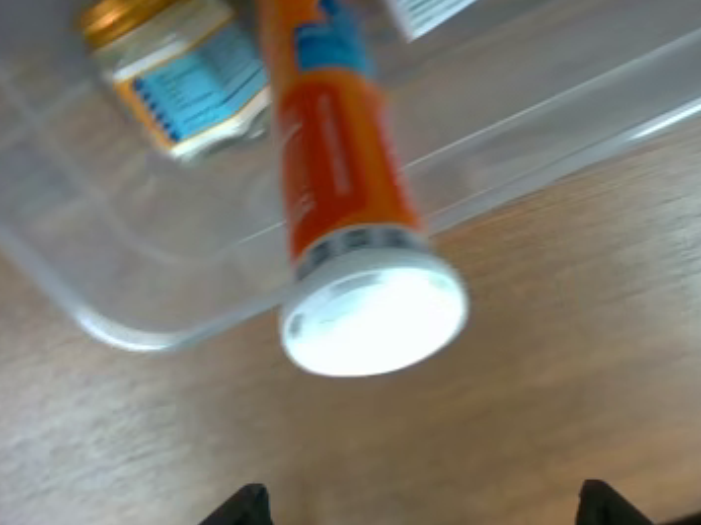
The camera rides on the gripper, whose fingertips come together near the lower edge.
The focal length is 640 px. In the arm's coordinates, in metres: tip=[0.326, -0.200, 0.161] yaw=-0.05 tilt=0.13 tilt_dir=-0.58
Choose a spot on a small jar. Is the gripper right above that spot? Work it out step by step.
Small jar: at (172, 44)
Spot straight below the gripper: (405, 370)
Error right in the image ≈ -0.055 m
Error up in the image ≈ 0.047 m
Image right, in the arm's axes = (cos(yaw), sin(yaw)) = (cos(-0.05), sin(-0.05)) = (0.999, -0.050)
Image up, in the arm's axes = (-sin(yaw), cos(yaw)) = (0.050, 0.999)
Move = error right × image right + error up × image up = -0.055 × (0.999, -0.050) + 0.047 × (0.050, 0.999) = (-0.053, 0.050) m
Goal = tip + move = (0.326, -0.200) + (-0.053, 0.050) = (0.273, -0.150) m
Length of the move = √((-0.053)² + 0.050²) = 0.073 m
Lined up (within 0.02 m)? 0.073 ≥ 0.02, so no
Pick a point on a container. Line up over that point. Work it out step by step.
Container: at (646, 22)
Spot straight below the gripper: (405, 370)
Error right in the image ≈ 0.099 m
Error up in the image ≈ 0.046 m
Image right, in the arm's axes = (cos(yaw), sin(yaw)) = (cos(-0.05), sin(-0.05)) = (0.999, -0.050)
Image up, in the arm's axes = (-sin(yaw), cos(yaw)) = (0.050, 0.999)
Move = error right × image right + error up × image up = 0.099 × (0.999, -0.050) + 0.046 × (0.050, 0.999) = (0.101, 0.041) m
Goal = tip + move = (0.326, -0.200) + (0.101, 0.041) = (0.427, -0.159) m
Length of the move = √(0.101² + 0.041²) = 0.109 m
Lined up already (within 0.02 m)? 0.109 ≥ 0.02, so no
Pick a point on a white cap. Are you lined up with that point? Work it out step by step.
White cap: at (374, 310)
Spot straight below the gripper: (405, 370)
Error right in the image ≈ -0.005 m
Error up in the image ≈ 0.016 m
Image right, in the arm's axes = (cos(yaw), sin(yaw)) = (cos(-0.05), sin(-0.05)) = (0.999, -0.050)
Image up, in the arm's axes = (-sin(yaw), cos(yaw)) = (0.050, 0.999)
Move = error right × image right + error up × image up = -0.005 × (0.999, -0.050) + 0.016 × (0.050, 0.999) = (-0.004, 0.016) m
Goal = tip + move = (0.326, -0.200) + (-0.004, 0.016) = (0.322, -0.184) m
Length of the move = √((-0.004)² + 0.016²) = 0.016 m
Lined up (within 0.02 m)? 0.016 < 0.02, so yes
